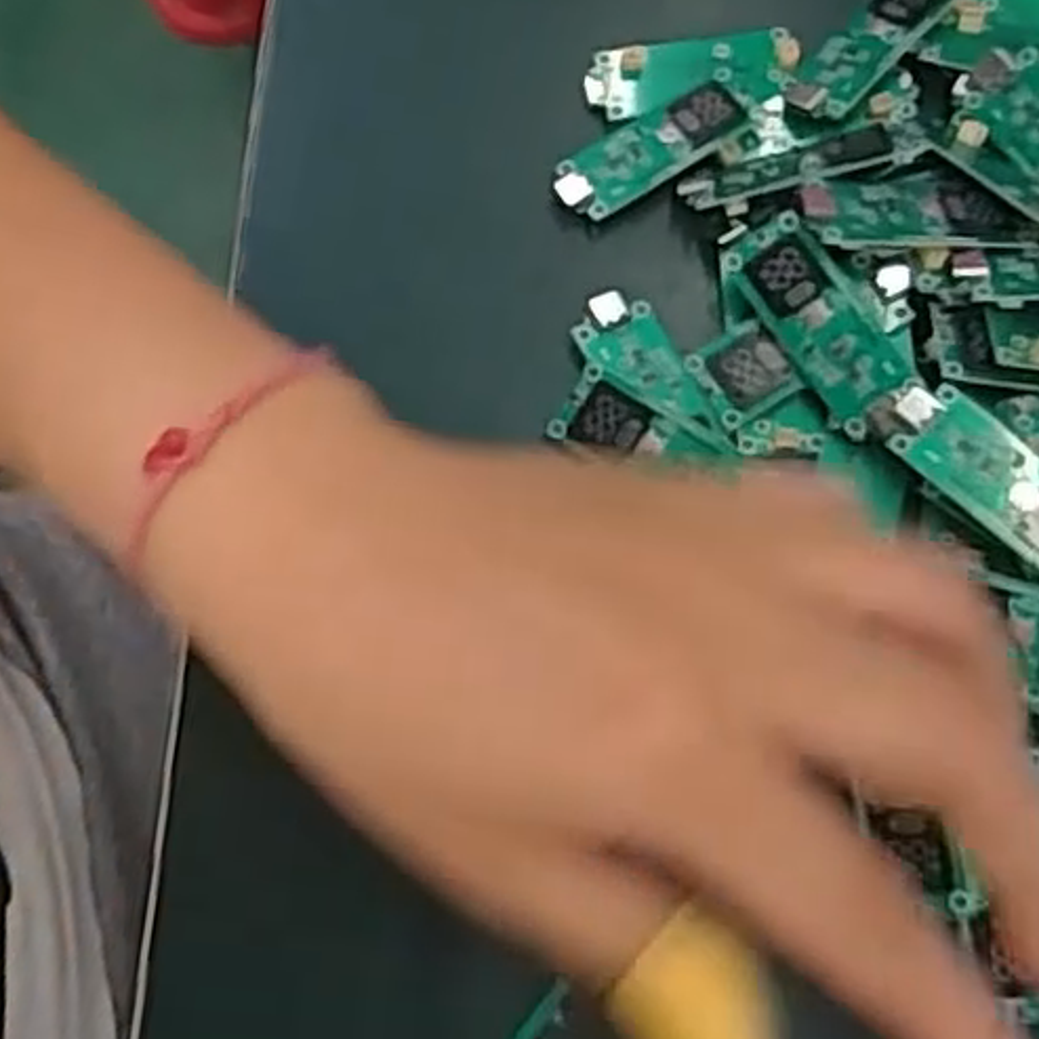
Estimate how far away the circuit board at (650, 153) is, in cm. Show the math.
Endpoints: (561, 206), (736, 96)
Real span ≈ 4.8 cm
Span in pixels = √((736 − 561)² + (206 − 96)²) = 207 px
Focal length ≈ 1360 px
Depth = focal length × real span / span in pixels = 1360 × 4.8 / 207 = 31.5 cm
